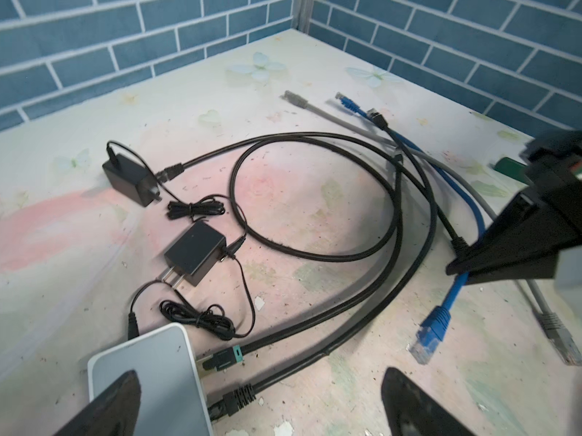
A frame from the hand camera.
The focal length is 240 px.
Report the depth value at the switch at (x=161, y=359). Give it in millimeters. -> About 163 millimeters
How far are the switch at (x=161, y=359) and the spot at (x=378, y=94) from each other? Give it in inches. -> About 21.0 inches
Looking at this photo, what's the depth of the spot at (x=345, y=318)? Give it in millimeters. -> About 234 millimeters
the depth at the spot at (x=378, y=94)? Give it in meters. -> About 0.510 meters
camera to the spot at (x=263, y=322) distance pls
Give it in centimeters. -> About 21.6 centimeters
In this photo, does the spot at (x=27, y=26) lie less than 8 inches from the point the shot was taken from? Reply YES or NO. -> NO
